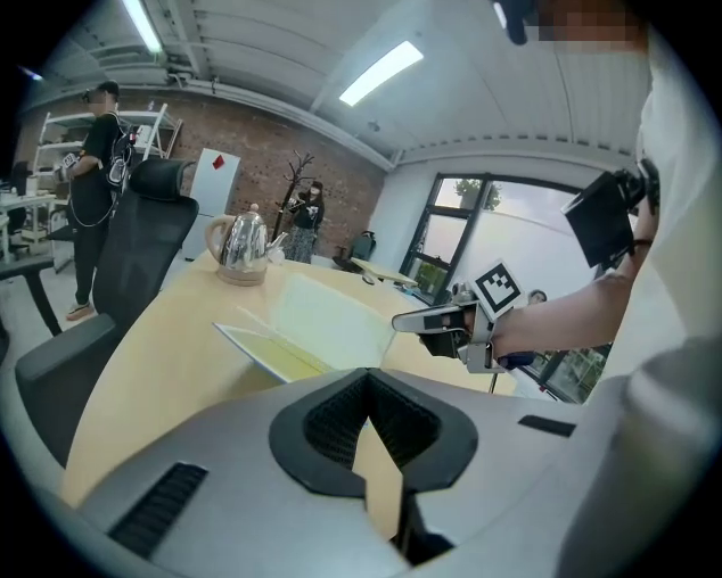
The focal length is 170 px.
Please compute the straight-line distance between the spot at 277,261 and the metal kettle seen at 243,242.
12.0 inches

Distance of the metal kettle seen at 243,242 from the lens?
17.1 inches

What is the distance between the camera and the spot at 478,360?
8.1 inches

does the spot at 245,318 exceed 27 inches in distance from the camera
No

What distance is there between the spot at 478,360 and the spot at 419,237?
114.5 inches

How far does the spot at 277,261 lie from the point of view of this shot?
29.0 inches

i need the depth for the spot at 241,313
13.7 inches

